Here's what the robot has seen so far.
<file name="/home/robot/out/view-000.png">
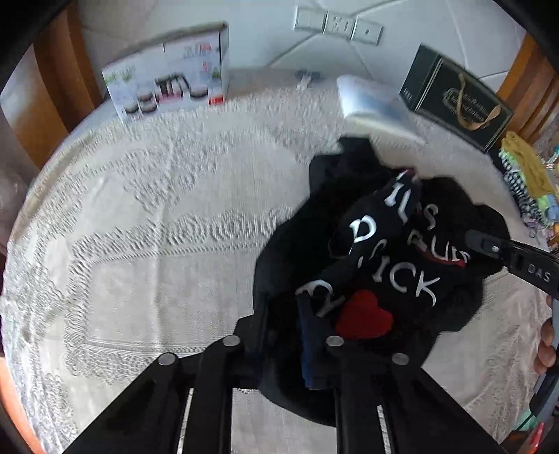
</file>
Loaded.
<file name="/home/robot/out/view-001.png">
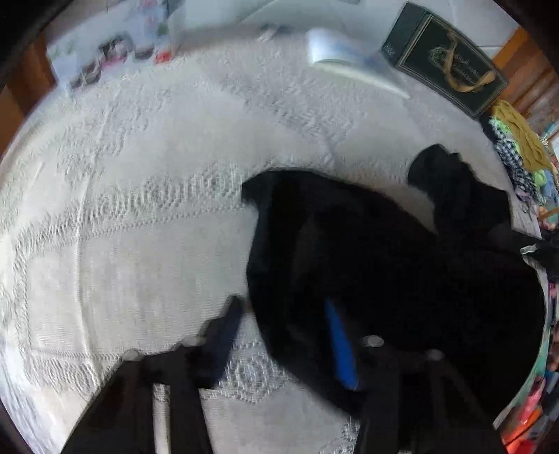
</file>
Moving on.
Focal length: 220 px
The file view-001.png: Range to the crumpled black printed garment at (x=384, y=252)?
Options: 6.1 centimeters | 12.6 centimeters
12.6 centimeters
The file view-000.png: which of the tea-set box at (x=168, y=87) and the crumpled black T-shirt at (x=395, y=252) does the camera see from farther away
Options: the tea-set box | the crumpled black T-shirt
the tea-set box
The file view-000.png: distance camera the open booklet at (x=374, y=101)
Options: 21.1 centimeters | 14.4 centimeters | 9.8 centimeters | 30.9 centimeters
30.9 centimeters
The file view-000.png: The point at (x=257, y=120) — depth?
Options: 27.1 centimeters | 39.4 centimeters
27.1 centimeters
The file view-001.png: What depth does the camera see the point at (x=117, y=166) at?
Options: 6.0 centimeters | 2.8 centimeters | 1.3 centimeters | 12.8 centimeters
12.8 centimeters
